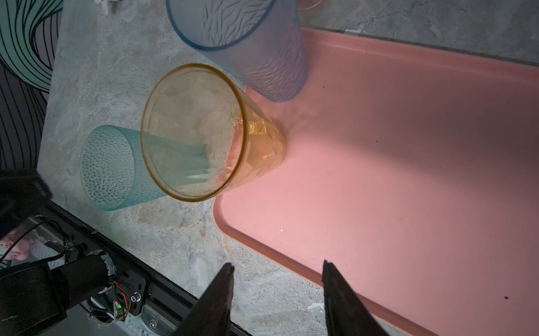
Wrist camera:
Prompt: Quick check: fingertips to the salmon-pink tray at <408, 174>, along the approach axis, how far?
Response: 118 mm

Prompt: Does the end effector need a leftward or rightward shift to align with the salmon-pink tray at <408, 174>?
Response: Right

